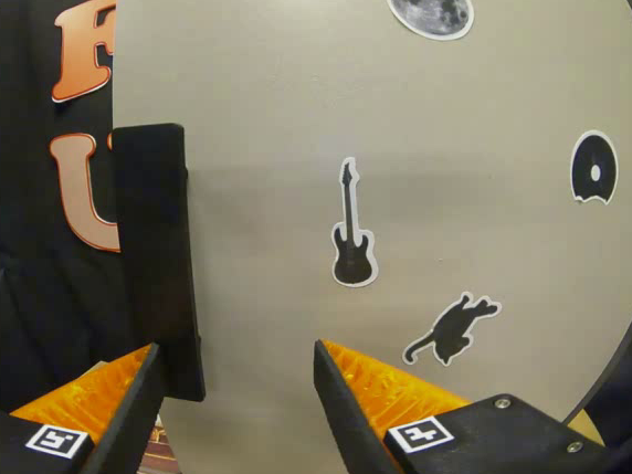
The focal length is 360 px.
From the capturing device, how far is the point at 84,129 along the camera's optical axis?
556 mm

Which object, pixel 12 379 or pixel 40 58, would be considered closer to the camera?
pixel 40 58

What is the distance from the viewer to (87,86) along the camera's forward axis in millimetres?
545

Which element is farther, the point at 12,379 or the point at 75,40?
the point at 12,379

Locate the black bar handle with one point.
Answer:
(160,255)

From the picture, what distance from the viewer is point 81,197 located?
0.597 meters

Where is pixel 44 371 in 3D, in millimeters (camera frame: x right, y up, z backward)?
(-784, -525, -783)

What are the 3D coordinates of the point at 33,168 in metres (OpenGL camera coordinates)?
(-0.655, 0.164, -0.618)

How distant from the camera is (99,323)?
2.346ft

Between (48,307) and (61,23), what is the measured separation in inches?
33.11

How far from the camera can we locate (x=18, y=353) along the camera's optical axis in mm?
751

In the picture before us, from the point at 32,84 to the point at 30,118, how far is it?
103 millimetres

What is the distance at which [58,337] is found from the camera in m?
0.757

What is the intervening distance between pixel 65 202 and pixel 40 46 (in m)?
0.480

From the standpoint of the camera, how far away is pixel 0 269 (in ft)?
2.176

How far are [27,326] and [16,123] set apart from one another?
0.653 metres

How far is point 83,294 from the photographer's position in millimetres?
704
